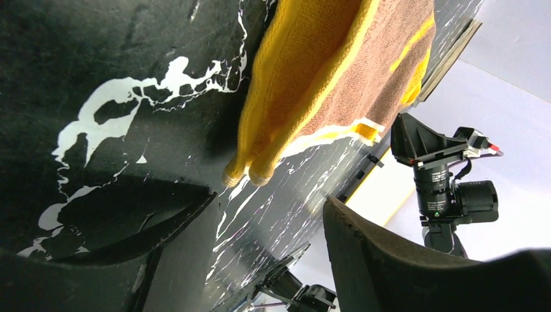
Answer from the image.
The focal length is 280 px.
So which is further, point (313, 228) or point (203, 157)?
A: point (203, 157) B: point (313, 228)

B

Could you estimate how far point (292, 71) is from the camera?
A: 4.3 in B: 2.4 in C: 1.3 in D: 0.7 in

A

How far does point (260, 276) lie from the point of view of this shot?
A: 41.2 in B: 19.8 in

B

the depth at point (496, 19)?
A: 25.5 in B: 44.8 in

A

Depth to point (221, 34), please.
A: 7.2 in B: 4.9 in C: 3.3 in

C

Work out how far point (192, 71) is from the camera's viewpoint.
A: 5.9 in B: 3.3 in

B

